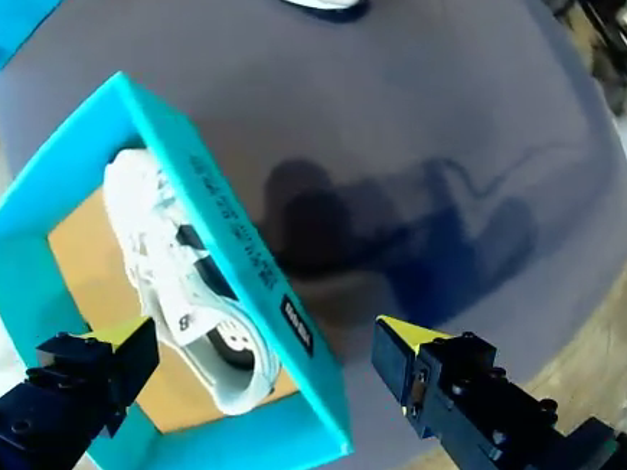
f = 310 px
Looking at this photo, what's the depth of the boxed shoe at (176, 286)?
approximately 9.1 in

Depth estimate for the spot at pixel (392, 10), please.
approximately 12.2 in

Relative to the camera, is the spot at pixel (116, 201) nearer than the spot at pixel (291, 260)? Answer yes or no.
yes

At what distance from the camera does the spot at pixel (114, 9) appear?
approximately 11.7 in

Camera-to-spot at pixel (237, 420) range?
approximately 13.3 in

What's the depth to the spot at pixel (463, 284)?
approximately 13.5 in

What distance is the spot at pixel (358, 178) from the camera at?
approximately 13.0 in

